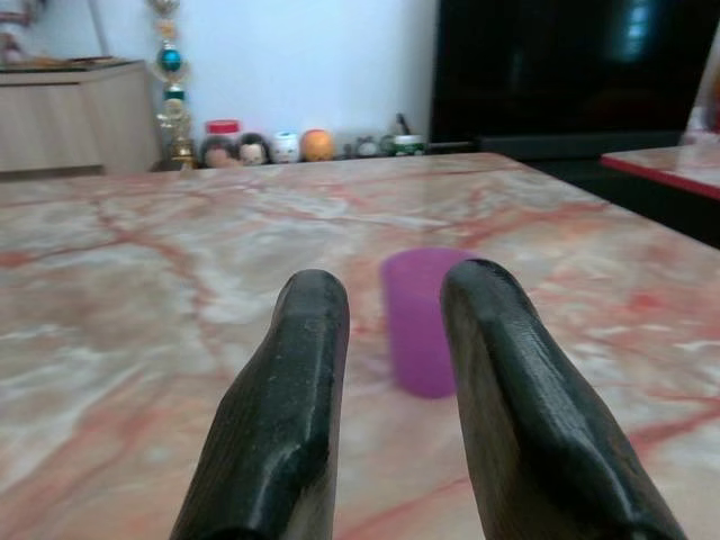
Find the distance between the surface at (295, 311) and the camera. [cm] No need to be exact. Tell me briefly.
The distance from the camera to the surface at (295, 311) is 8 centimeters.
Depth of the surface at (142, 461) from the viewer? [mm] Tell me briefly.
In this image, the depth of the surface at (142, 461) is roughly 262 millimeters.
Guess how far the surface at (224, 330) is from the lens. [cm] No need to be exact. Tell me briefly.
In camera coordinates, the surface at (224, 330) has a depth of 38 centimeters.
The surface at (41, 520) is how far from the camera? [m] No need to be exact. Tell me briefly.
The camera sees the surface at (41, 520) at a depth of 0.23 meters.
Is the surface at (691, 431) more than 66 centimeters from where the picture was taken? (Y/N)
N
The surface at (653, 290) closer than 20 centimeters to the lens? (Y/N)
N
